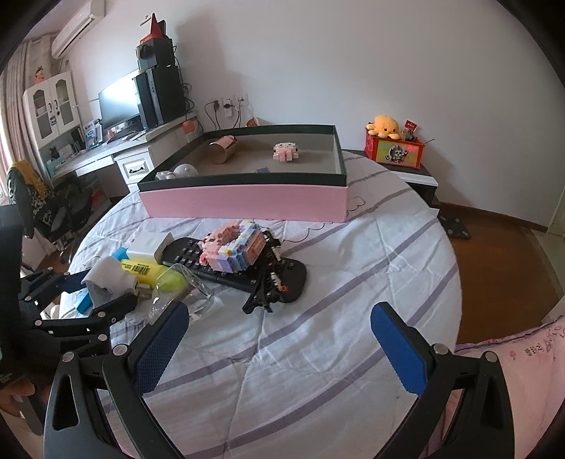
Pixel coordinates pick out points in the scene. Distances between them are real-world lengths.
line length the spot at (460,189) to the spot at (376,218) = 1.626 m
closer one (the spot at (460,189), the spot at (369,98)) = The spot at (369,98)
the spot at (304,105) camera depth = 1.087 m
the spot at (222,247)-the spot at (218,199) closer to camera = The spot at (222,247)
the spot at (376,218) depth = 0.234 m
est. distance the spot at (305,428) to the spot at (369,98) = 1.390 m
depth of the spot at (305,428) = 0.095 m
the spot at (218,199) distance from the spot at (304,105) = 1.151 m
